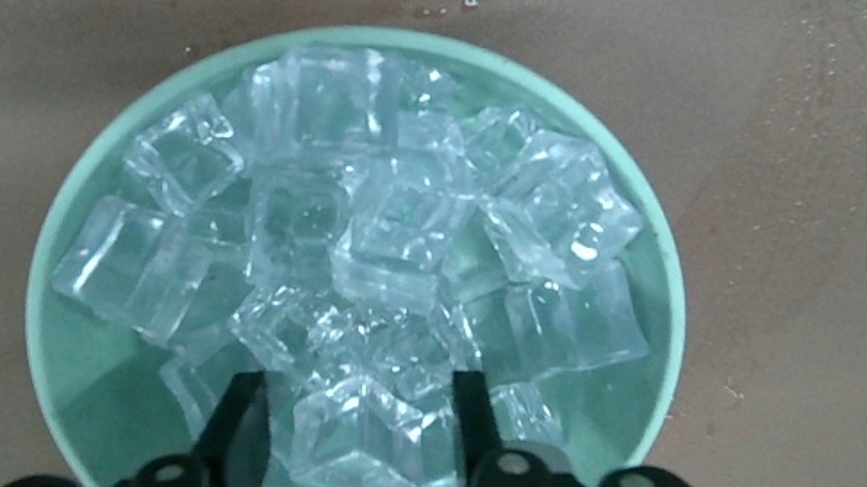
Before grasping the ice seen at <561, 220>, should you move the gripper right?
Yes.
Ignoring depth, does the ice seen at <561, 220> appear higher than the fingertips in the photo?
Yes.
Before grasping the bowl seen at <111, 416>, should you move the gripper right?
No.
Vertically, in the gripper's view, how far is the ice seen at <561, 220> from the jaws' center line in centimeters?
Up 4.9 cm.
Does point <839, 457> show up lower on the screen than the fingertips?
Yes.
